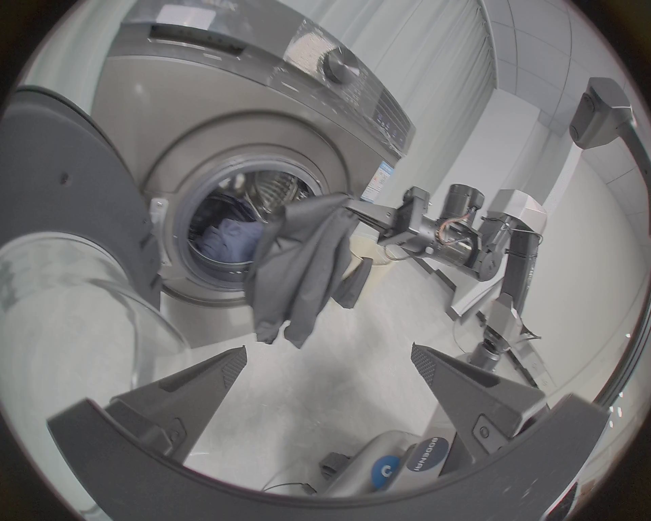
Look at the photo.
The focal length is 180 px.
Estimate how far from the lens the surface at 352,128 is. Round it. 27 centimeters.
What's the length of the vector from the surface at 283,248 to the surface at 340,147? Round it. 22 centimeters.
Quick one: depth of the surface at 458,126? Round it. 128 centimeters.
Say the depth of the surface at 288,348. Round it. 66 centimeters.
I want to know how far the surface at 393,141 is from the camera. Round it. 34 centimeters.
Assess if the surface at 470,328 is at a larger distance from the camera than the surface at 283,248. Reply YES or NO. YES.
